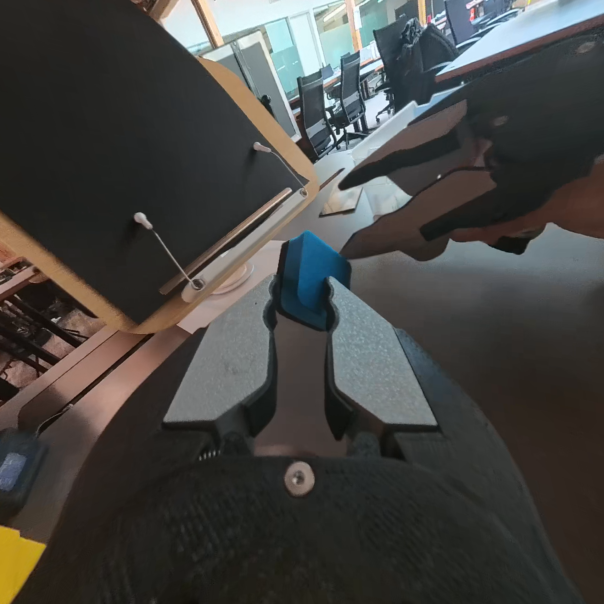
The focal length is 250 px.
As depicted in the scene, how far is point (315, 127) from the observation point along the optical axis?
8.474 feet

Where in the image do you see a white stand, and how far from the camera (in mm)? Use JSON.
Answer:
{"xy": [249, 240], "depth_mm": 287}

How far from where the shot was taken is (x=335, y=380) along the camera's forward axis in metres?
0.075

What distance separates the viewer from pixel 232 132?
1.089 feet

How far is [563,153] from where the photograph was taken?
0.116 metres

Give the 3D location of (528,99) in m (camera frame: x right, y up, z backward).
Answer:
(0.118, 0.105, -0.132)

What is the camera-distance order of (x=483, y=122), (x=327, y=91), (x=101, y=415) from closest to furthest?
1. (x=483, y=122)
2. (x=101, y=415)
3. (x=327, y=91)

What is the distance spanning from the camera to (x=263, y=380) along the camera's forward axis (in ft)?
0.243

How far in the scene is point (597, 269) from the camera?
0.675 ft

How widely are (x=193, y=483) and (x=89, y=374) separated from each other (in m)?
0.465

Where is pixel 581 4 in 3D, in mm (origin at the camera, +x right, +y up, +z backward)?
(1306, 1390, -1184)

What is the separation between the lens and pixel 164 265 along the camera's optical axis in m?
0.257

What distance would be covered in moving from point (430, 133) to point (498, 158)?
0.184 feet

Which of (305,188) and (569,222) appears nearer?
(569,222)

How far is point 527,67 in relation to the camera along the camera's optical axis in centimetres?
13.9

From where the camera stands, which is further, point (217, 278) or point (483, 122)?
point (217, 278)

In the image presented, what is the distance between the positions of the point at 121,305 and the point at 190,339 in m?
0.193

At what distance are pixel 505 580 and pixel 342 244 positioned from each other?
0.374m
